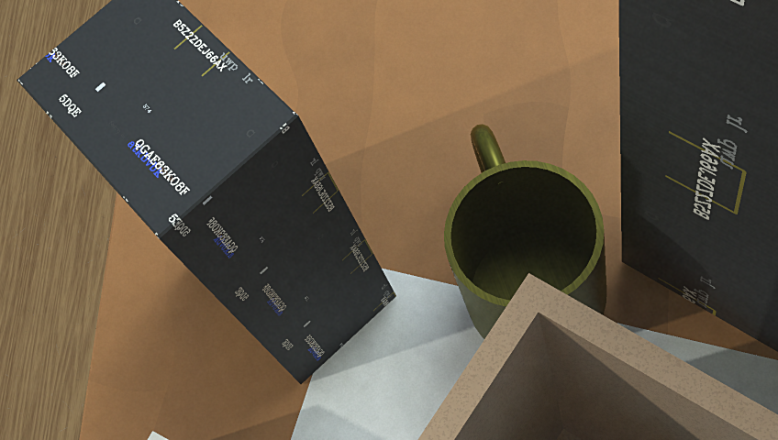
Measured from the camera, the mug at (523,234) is 56.7 cm away.
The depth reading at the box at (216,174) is 39.6 cm.
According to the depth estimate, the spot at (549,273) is 55.7 cm from the camera.
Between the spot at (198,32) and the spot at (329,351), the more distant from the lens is the spot at (329,351).
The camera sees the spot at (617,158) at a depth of 57.8 cm.
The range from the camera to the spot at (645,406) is 39.9 cm.
